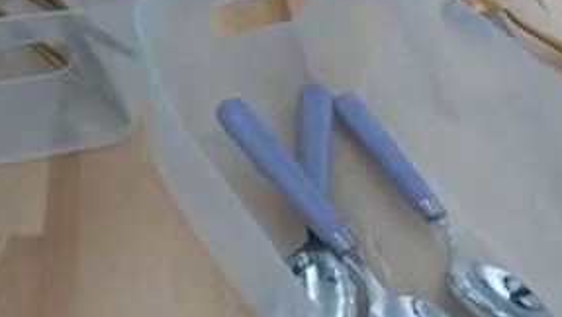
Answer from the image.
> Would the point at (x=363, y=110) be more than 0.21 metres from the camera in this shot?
yes
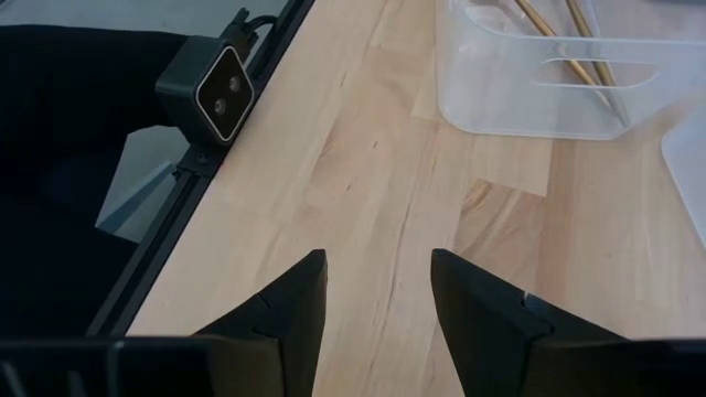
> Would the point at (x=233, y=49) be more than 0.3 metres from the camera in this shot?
no
